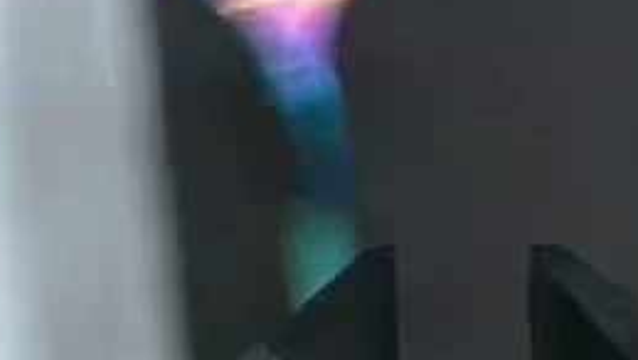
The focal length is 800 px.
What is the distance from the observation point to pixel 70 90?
0.122 m

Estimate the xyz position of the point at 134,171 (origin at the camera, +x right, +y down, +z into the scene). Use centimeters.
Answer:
(-2.9, -0.2, 12.9)

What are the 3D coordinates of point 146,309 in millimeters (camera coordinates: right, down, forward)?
(-28, 21, 134)

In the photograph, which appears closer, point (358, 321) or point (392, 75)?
point (358, 321)

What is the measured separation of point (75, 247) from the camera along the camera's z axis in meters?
0.128

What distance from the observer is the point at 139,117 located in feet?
0.416

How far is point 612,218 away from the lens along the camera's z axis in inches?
5.67

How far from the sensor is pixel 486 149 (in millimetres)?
136

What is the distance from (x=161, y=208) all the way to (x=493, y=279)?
59 mm

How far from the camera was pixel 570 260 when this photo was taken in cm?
9.9

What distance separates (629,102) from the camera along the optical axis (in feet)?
0.456

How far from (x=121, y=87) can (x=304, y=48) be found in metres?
0.028

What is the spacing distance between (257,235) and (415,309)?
0.031 metres

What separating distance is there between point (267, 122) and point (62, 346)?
0.156 feet

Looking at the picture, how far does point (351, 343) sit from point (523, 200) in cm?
7.2

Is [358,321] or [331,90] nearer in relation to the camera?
[358,321]

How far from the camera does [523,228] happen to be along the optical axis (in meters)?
0.141

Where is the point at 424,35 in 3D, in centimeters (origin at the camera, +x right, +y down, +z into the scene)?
(1.8, -2.4, 12.9)

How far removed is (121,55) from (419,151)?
1.96 inches

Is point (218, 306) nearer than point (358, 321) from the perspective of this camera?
No

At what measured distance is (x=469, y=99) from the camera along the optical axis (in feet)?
0.436
